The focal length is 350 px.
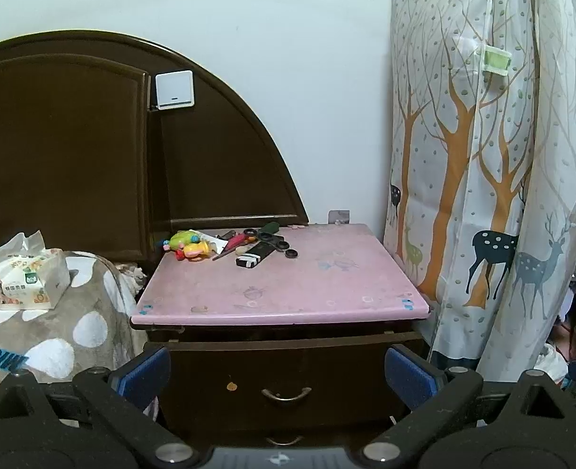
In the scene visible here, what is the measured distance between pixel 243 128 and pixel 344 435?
27.36 inches

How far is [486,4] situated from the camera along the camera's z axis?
0.36m

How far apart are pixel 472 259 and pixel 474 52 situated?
310 mm

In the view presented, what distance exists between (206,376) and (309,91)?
0.63 meters

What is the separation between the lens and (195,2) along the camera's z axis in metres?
0.66

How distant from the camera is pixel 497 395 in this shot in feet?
0.26

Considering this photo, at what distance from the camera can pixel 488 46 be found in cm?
38.2

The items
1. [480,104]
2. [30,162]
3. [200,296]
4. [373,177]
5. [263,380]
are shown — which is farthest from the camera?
[373,177]

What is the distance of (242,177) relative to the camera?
0.81m

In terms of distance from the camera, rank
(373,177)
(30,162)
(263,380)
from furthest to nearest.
1. (373,177)
2. (30,162)
3. (263,380)

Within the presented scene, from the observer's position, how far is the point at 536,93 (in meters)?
0.37

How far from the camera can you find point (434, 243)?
544 millimetres

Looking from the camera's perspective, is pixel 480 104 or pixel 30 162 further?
pixel 30 162

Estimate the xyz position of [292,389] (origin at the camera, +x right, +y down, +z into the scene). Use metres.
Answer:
(0.008, 0.242, 0.517)

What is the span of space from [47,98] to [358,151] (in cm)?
73.5

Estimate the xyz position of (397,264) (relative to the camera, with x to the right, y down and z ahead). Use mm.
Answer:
(218, 58, 681)

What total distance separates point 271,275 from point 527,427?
22.97 inches

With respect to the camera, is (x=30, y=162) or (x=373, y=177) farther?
(x=373, y=177)

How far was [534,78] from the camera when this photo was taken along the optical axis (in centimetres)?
36.7

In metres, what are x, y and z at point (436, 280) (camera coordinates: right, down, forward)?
(0.244, 0.071, 0.542)

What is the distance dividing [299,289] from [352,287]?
9.2 centimetres

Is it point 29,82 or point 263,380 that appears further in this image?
point 29,82

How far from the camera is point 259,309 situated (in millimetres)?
528
